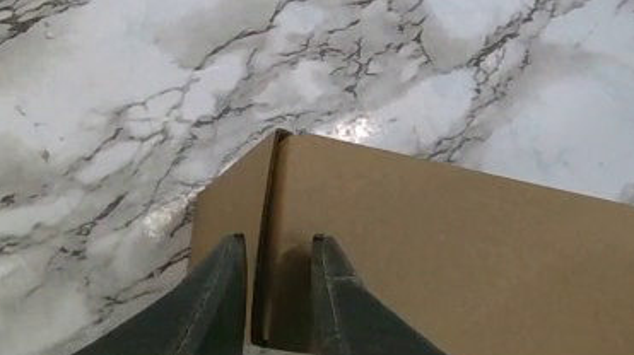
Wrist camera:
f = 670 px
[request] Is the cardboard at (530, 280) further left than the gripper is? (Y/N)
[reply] N.
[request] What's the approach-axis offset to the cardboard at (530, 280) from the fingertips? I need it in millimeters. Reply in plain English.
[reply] The cardboard at (530, 280) lies ahead of the gripper tips, along the gripper axis, by 7mm.
